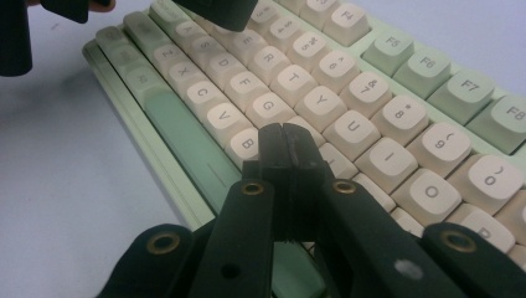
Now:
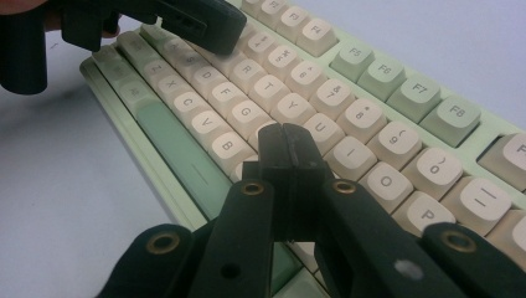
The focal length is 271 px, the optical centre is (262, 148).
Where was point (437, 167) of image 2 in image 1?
[493, 177]
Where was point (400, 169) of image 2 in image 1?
[445, 176]
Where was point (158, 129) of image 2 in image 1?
[168, 122]
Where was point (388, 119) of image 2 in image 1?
[430, 120]
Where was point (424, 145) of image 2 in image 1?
[474, 151]
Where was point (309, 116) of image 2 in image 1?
[340, 113]
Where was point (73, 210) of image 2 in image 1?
[74, 207]
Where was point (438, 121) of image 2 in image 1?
[492, 123]
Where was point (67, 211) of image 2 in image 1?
[67, 209]
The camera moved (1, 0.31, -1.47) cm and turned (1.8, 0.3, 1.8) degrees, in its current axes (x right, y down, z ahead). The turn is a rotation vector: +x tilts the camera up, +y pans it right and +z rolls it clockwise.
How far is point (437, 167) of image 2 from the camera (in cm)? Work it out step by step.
Match in image 1: (493, 177)
Lens distortion: small
Without the rotation = (493, 177) rotated by (-1.8, -0.3, -1.8) degrees = (492, 178)
Parallax in x = 492 - 437 = 55 px
Pixels from centre = 492 - 262 = 230 px
Depth = (focal length × move right - pixels from centre × move ahead) / parallax = (271 × 1 - 230 × (-1.47)) / 55 = (271 - (-338.1)) / 55 = 609.1 / 55 = 11.1 cm
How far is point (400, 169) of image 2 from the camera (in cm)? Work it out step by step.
Match in image 1: (445, 176)
Lens distortion: small
Without the rotation = (445, 176) rotated by (-1.8, -0.3, -1.8) degrees = (444, 179)
Parallax in x = 444 - 400 = 44 px
Pixels from centre = 444 - 262 = 182 px
Depth = (focal length × move right - pixels from centre × move ahead) / parallax = (271 × 1 - 182 × (-1.47)) / 44 = (271 - (-267.54)) / 44 = 538.54 / 44 = 12.2 cm
